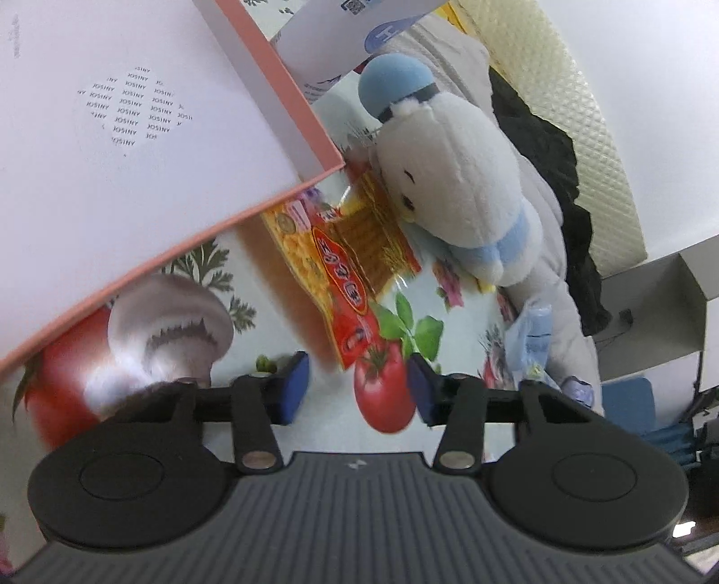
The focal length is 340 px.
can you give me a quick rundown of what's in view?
a gripper is over a table surface printed with vegetables like tomatoes and a mushroom. there's a white box with pinkish edges on the left, a red and yellow snack packet in the middle, and a white plush toy with a blue hat next to it. some fabric and other bits are piled up behind, near a pale wall.
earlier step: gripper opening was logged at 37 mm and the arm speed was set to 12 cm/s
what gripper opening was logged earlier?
37 mm
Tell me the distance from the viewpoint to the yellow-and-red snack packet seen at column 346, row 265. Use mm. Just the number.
207
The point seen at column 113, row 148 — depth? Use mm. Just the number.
113
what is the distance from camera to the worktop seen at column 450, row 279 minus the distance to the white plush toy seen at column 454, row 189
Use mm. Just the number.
110
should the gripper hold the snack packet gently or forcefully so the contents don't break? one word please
gently
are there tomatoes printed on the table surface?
yes, there are red tomatoes in the printed pattern.
